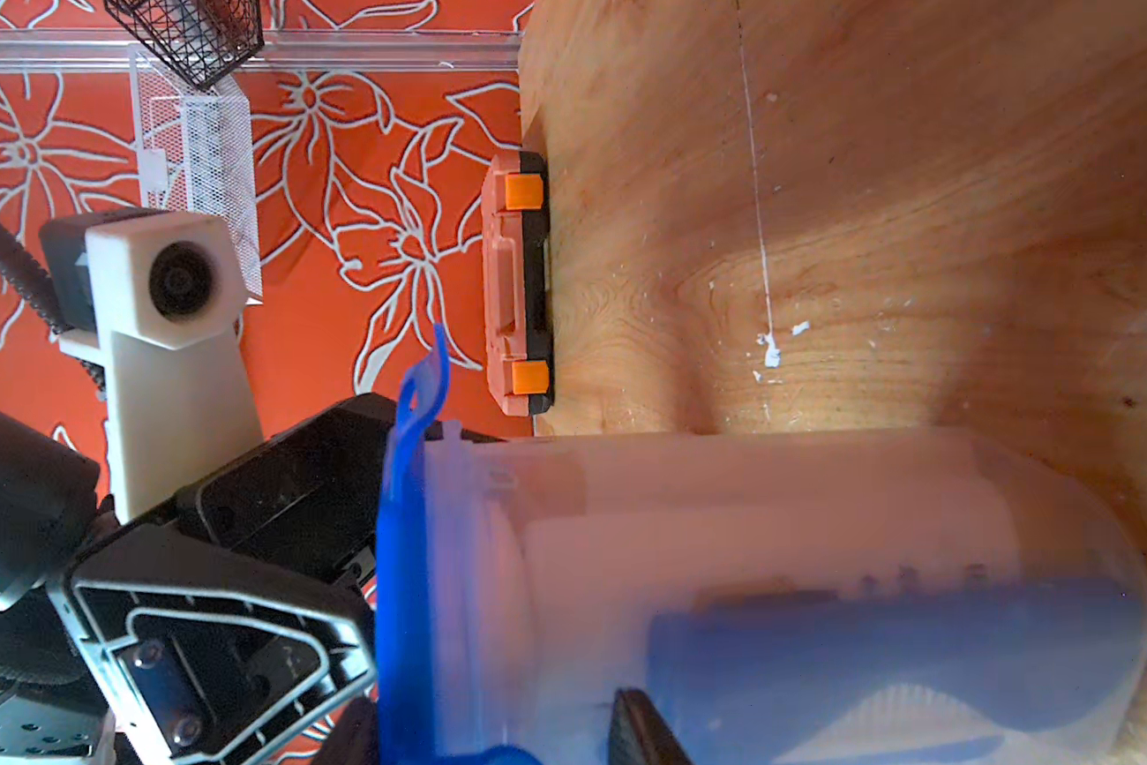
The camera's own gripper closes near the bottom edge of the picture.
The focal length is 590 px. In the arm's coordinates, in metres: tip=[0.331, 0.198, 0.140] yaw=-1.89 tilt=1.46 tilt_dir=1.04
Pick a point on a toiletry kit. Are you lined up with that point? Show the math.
Toiletry kit: at (862, 670)
Going straight down, the gripper lands at: (780, 703)
Error right in the picture ~ -0.003 m
Error up in the picture ~ 0.003 m
Picture right, in the arm's axes = (cos(yaw), sin(yaw)) = (cos(-1.89), sin(-1.89)) = (-0.314, -0.949)
Picture up, in the arm's axes = (-sin(yaw), cos(yaw)) = (0.949, -0.314)
Move = error right * picture right + error up * picture up = -0.003 * (-0.314, -0.949) + 0.003 * (0.949, -0.314) = (0.004, 0.002) m
Target = tip + move = (0.331, 0.198) + (0.004, 0.002) = (0.335, 0.200) m
Distance to move = sqrt(0.004**2 + 0.002**2) = 0.004 m
Lined up (within 0.02 m)? 0.004 < 0.02, so yes
